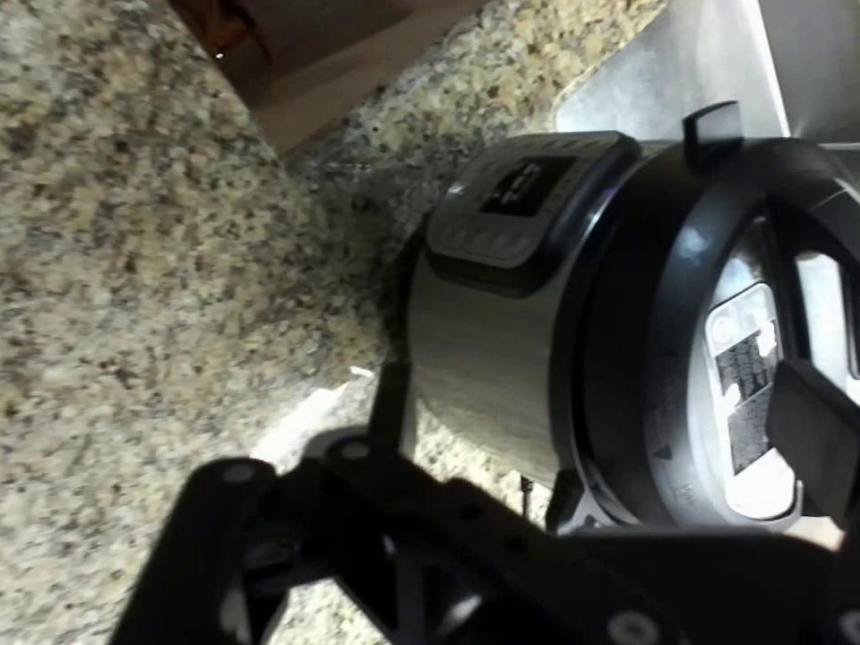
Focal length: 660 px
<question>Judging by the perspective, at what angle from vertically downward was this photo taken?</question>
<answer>35 deg.</answer>
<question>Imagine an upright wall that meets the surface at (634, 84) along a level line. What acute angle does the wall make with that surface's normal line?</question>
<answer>5 deg.</answer>
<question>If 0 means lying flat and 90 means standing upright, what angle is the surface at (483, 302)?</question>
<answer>90 deg.</answer>
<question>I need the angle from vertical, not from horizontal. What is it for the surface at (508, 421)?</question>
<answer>2 deg.</answer>
